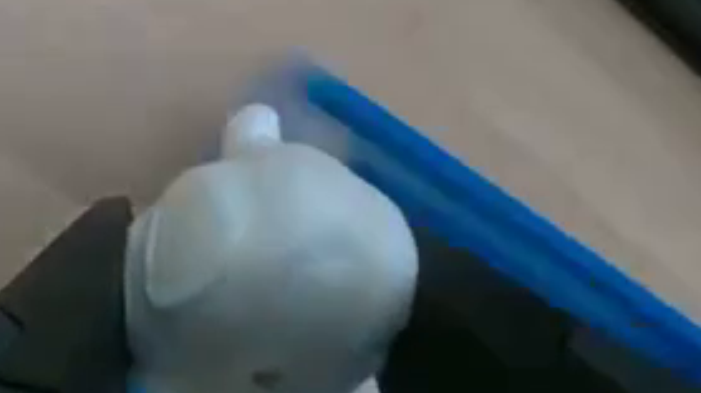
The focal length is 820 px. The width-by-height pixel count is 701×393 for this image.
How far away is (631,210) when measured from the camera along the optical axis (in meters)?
0.295

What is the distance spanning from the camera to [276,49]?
0.779 feet

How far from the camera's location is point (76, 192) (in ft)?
0.704

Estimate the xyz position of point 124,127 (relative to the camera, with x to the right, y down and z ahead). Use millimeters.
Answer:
(-62, -19, 219)

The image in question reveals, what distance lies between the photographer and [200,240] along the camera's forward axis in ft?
0.279

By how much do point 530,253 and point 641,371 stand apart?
149 mm

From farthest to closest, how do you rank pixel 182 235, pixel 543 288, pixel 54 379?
pixel 543 288, pixel 182 235, pixel 54 379

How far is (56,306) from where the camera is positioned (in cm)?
7.3

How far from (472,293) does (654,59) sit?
237 millimetres

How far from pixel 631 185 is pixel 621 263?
1.02 inches

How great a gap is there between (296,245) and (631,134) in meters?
0.233

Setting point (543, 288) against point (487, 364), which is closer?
point (487, 364)

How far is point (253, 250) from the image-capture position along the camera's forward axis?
84 mm

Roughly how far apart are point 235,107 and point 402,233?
0.148 metres

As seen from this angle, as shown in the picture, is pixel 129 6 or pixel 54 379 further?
pixel 129 6

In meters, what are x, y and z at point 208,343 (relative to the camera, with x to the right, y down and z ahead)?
(-0.015, 0.015, 0.085)

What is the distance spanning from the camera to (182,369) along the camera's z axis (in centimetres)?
8.6

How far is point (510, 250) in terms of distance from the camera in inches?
8.73

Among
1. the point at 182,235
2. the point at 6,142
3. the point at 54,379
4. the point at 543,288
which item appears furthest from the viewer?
the point at 543,288

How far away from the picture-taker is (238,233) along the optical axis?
8.4 centimetres

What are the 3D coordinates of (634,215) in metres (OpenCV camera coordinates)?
(0.091, 0.005, 0.296)

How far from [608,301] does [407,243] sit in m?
0.149
